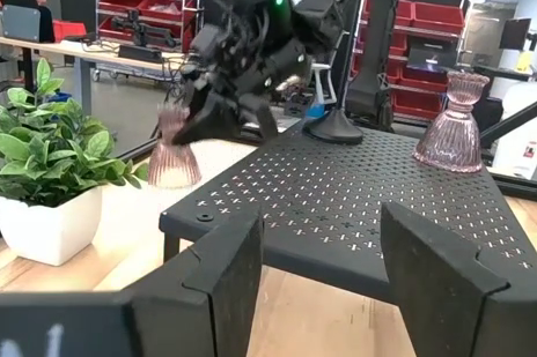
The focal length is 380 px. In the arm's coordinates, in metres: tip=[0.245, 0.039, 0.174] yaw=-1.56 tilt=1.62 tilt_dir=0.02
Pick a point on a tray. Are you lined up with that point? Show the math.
Tray: pixel (357, 205)
Going straight down, the gripper lands: below the picture
Offset right in the picture: about 0.044 m
Offset up in the picture: about 0.137 m
Picture right, in the arm's axes = (cos(yaw), sin(yaw)) = (cos(-1.56), sin(-1.56)) = (0.011, -1.000)
Picture up, in the arm's axes = (-sin(yaw), cos(yaw)) = (1.000, 0.011)
Move = offset right * picture right + offset up * picture up = 0.044 * (0.011, -1.000) + 0.137 * (1.000, 0.011) = (0.137, -0.042) m
Target = tip + move = (0.245, 0.039) + (0.137, -0.042) = (0.382, -0.003) m
Length of the move = sqrt(0.137^2 + (-0.042)^2) = 0.143 m
Lined up (within 0.02 m)? 0.143 >= 0.02, so no
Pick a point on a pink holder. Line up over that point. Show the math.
Pink holder: pixel (173, 153)
Going straight down, the gripper lands: below the picture
Offset right in the picture: about -0.139 m
Offset up in the picture: about 0.336 m
Picture right, in the arm's axes = (cos(yaw), sin(yaw)) = (cos(-1.56), sin(-1.56)) = (0.011, -1.000)
Picture up, in the arm's axes = (-sin(yaw), cos(yaw)) = (1.000, 0.011)
Move = offset right * picture right + offset up * picture up = -0.139 * (0.011, -1.000) + 0.336 * (1.000, 0.011) = (0.334, 0.143) m
Target = tip + move = (0.245, 0.039) + (0.334, 0.143) = (0.579, 0.182) m
Length of the move = sqrt(0.334^2 + 0.143^2) = 0.363 m
Lined up already (within 0.02 m)? 0.363 >= 0.02, so no
